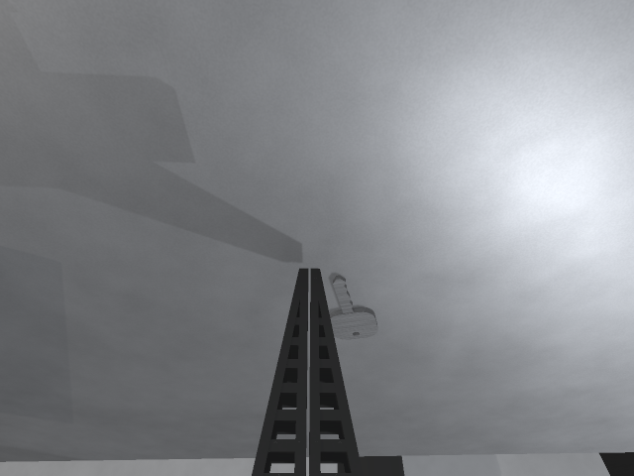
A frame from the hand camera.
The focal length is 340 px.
How far must the fingertips go to be at the key at pixel x=351, y=316? (in centimetres)
Answer:
4.5
Figure out the distance from the fingertips to the point at x=341, y=247. (in centimetres)
Answer:
1.9
Find the left/right offset of the point at x=14, y=417 relative to the tips of the gripper. (in centimetres) Positive means right.
Answer:
-26.1
Say whether the arm needs to shift left or right to align with the point at x=362, y=368.
Answer:
right
Along the gripper's pointing direction, how far is the fingertip plane from the point at x=14, y=417? (in centimetres)
Answer:
1.0
